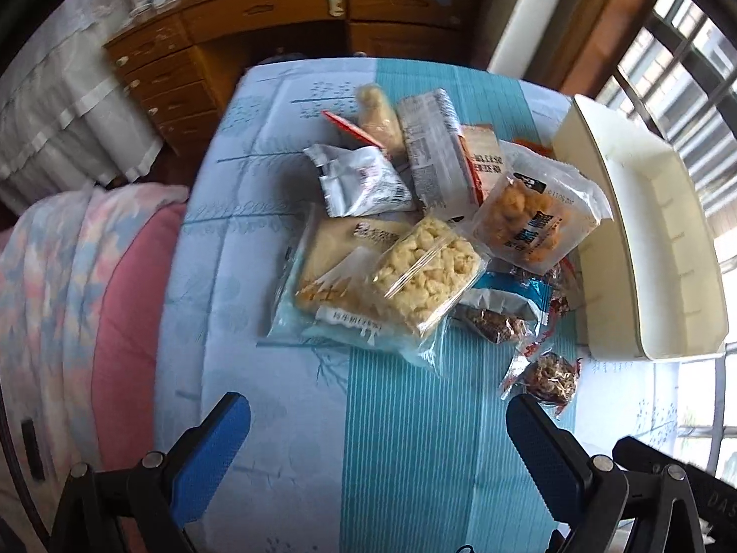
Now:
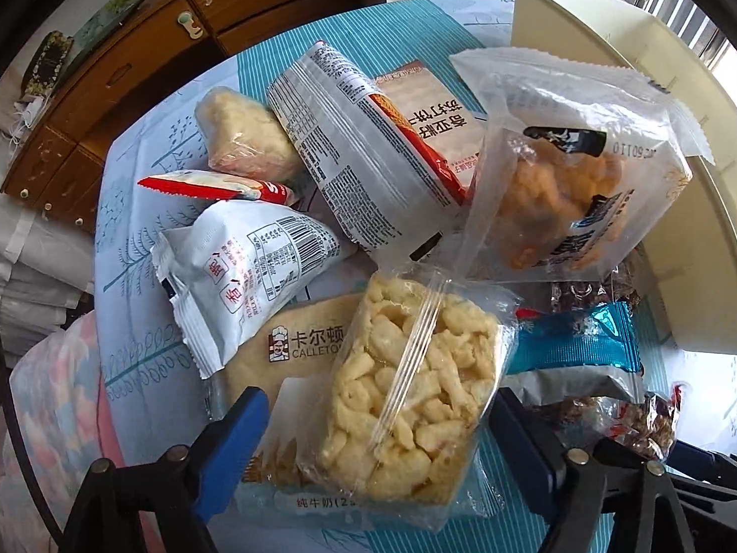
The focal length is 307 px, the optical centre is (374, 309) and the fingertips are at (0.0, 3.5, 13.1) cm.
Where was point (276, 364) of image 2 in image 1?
[355, 239]
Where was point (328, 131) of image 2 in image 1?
[429, 143]
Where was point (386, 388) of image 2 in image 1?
[418, 258]
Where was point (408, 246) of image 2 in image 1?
[447, 215]
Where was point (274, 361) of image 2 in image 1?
[356, 236]
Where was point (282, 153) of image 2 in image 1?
[399, 141]
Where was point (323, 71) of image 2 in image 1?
[438, 109]
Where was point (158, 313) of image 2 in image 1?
[266, 192]
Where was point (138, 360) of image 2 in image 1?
[232, 214]
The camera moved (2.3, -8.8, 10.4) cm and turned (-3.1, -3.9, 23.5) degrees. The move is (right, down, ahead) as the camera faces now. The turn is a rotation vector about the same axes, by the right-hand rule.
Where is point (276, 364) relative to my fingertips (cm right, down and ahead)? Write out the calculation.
Same point in image 1: (355, 239)
Lens distortion: small
Without the rotation = (355, 239) rotated by (3.1, 3.9, -23.5) degrees = (345, 231)
Parallax in y = 231 - 364 = -133 px
Pixels from centre = 231 - 309 = -78 px
Depth = (focal length * move down - pixels from centre * move ahead) / parallax = (307 * (-8.8) - (-78) * 10.4) / (-133) = (-2701.6 - (-811.2)) / (-133) = -1890.4 / (-133) = 14.2 cm
Right of the camera ~ -4.7 cm
Down from the camera ~ 2.7 cm
Offset = (right, down, depth) - fingertips = (-4.7, 2.7, 14.2) - (0.0, 3.5, 13.1) = (-4.7, -0.8, 1.1) cm
Between the fingers? maybe
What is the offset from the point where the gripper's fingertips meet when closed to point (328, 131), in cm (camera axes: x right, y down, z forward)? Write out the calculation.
Same point in image 1: (429, 143)
Lens distortion: large, but it mostly cancels out here
Without the rotation = (429, 143) rotated by (3.1, 3.9, -23.5) degrees = (375, 107)
Parallax in x = 375 - 328 = 47 px
Pixels from centre = 375 - 374 = 1 px
Depth = (focal length * move right - pixels from centre * move ahead) / parallax = (307 * 2.3 - 1 * 10.4) / 47 = (706.1 - 10.4) / 47 = 695.7 / 47 = 14.8 cm
Right of the camera ~ -2.5 cm
Down from the camera ~ -9.8 cm
Offset = (right, down, depth) - fingertips = (-2.5, -9.8, 14.8) - (0.0, 3.5, 13.1) = (-2.5, -13.3, 1.7) cm
Between the fingers? no
